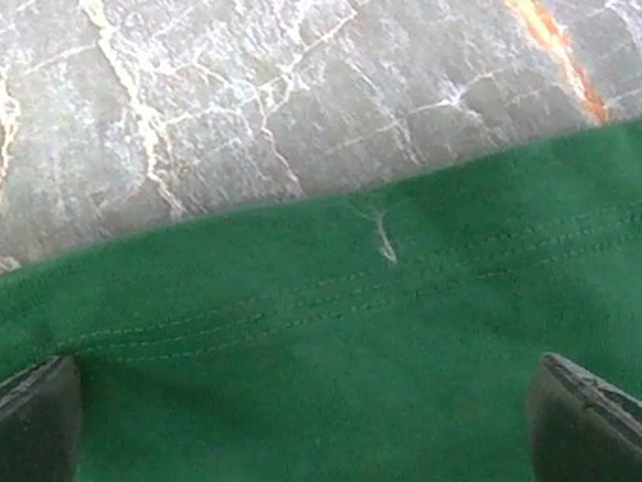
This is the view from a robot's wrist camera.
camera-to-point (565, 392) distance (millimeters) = 127
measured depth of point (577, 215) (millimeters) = 162
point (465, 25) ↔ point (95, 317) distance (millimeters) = 95
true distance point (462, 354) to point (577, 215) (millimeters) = 37
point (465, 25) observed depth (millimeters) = 171
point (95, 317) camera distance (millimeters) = 147
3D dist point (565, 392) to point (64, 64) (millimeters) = 113
